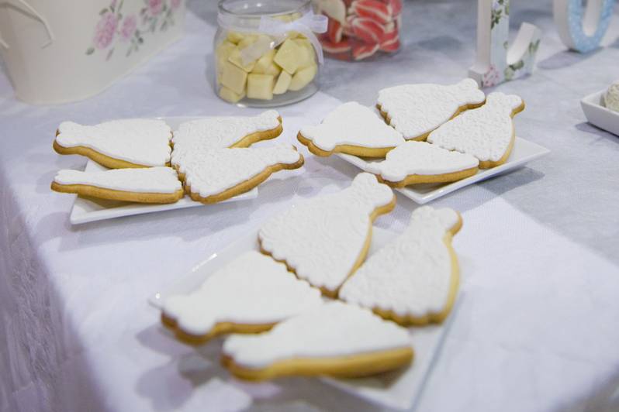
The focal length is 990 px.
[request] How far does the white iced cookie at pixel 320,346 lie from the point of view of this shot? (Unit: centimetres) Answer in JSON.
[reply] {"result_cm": 59.4}
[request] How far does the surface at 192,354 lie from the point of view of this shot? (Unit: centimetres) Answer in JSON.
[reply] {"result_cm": 65.8}
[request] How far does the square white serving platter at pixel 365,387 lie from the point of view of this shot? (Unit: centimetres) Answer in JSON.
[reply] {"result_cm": 59.4}
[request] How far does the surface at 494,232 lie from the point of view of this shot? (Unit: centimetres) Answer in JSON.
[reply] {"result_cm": 77.6}
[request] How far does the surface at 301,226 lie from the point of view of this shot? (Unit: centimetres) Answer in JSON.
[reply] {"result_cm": 71.8}
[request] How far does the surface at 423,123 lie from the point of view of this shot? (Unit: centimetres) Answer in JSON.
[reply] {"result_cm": 87.1}
